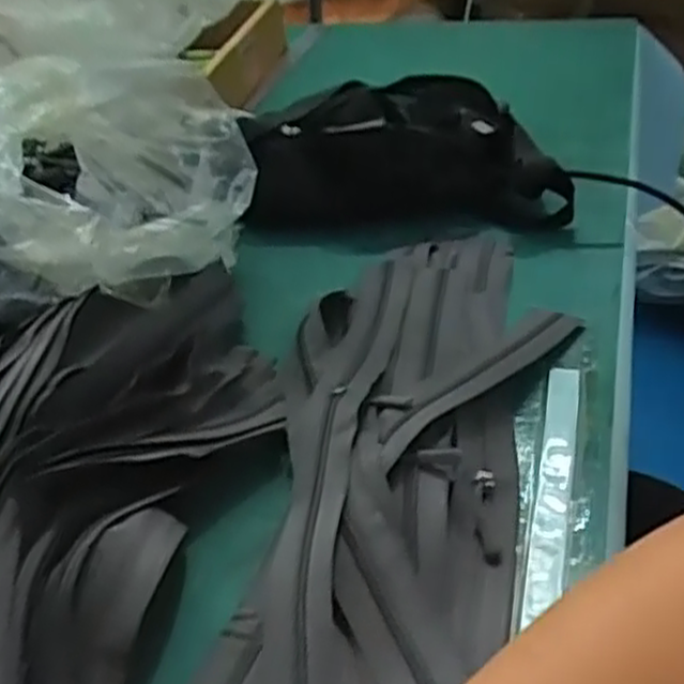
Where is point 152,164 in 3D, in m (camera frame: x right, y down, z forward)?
(-0.150, -0.141, 0.666)

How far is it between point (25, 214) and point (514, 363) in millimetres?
313

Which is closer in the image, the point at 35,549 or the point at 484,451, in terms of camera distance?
the point at 35,549

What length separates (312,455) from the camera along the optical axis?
1.580 feet

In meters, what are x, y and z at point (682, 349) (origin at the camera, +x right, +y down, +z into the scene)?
(0.664, 0.015, 1.593)

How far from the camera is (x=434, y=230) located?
0.67m

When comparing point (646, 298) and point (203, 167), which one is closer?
point (203, 167)

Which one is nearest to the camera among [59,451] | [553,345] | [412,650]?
[412,650]

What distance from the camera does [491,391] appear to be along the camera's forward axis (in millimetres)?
512

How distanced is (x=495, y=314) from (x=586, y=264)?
0.306 feet

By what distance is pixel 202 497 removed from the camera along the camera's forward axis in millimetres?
485

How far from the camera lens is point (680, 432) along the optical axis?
4.632 feet

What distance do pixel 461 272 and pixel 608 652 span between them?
36.6 centimetres

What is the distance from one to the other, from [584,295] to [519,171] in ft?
0.38

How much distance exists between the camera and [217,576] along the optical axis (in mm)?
467

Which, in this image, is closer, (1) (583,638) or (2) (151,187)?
(1) (583,638)

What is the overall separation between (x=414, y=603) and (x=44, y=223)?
0.30 metres

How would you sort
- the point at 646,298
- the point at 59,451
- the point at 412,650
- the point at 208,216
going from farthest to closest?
the point at 646,298, the point at 208,216, the point at 59,451, the point at 412,650

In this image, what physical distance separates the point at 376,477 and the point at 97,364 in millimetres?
180

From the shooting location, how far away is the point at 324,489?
17.84 inches

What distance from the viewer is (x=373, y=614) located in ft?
1.35

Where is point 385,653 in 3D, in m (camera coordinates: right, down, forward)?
(0.021, 0.147, 0.403)

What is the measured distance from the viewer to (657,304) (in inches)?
62.48
